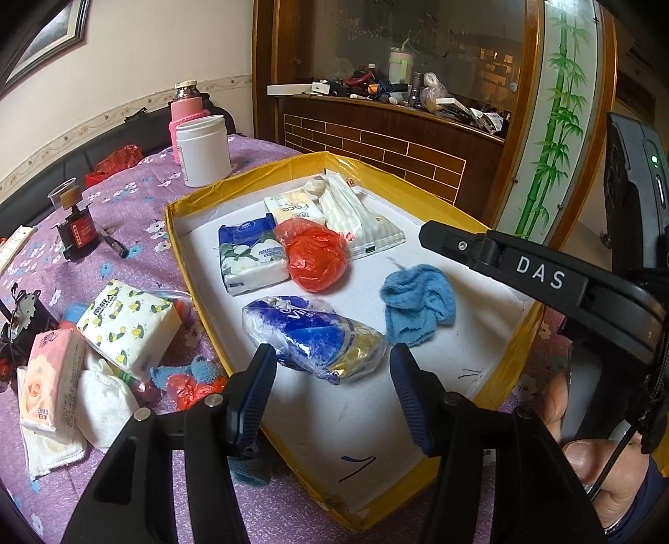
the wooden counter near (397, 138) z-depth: 30.5 inches.
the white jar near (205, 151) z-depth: 12.6 inches.
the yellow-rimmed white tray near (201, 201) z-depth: 10.0 inches.
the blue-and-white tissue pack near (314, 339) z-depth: 5.2 inches.
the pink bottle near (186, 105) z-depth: 14.0 inches.
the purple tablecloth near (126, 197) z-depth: 13.4 inches.
